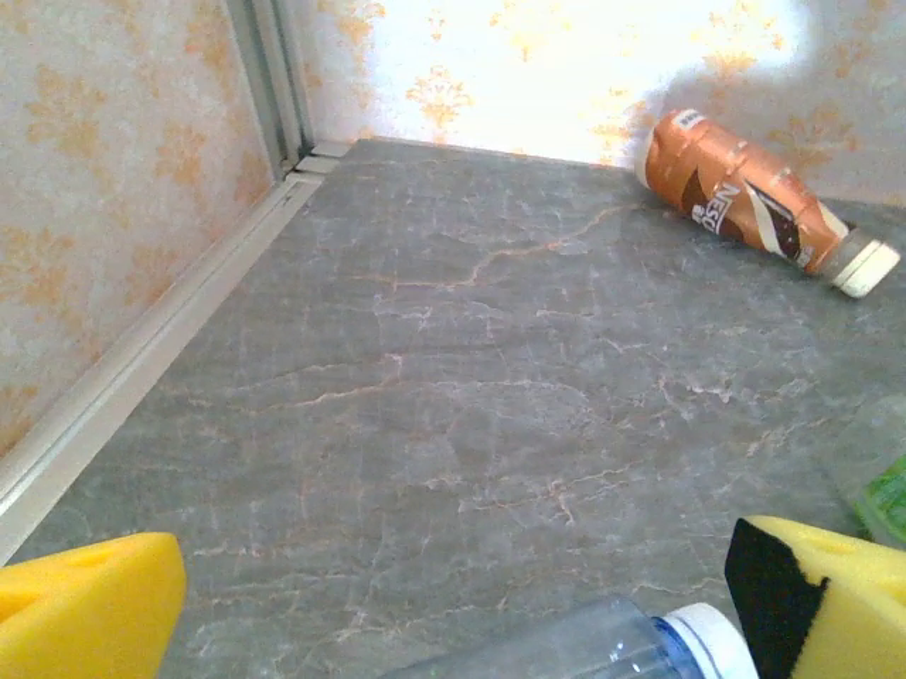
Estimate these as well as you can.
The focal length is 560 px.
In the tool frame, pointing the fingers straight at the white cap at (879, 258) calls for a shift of 24.5 cm to the right and 2.3 cm down.
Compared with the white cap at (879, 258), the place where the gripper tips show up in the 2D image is lower.
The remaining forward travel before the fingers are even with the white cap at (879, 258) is 24.1 cm.
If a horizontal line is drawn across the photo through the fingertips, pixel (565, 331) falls above it.
